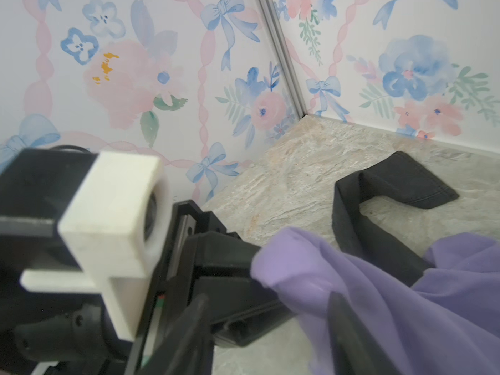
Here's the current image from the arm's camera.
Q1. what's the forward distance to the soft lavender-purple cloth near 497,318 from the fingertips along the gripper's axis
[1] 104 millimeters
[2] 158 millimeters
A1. [1]

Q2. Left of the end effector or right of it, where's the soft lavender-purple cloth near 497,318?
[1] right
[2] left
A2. [1]

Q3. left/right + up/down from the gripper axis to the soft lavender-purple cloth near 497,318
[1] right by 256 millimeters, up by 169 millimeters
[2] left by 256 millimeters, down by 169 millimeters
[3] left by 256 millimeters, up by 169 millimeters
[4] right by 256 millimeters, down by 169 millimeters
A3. [4]

